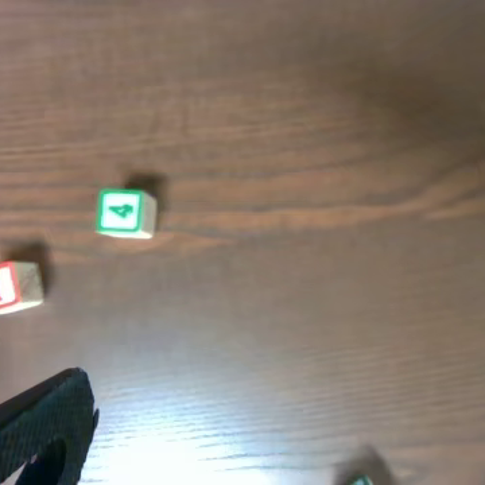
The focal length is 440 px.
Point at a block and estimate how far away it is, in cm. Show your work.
Location: (4, 284)
Edges: (0, 263), (10, 312)
Apparent size = sqrt((10 - 0)^2 + (312 - 263)^2) = 50 px
True size ≈ 3.3 cm
Distance from the camera = focal length * true size / apparent size = 440 * 3.3 / 50 = 29.0 cm
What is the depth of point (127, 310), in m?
0.315
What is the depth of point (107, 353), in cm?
31.2
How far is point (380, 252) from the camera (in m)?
0.323
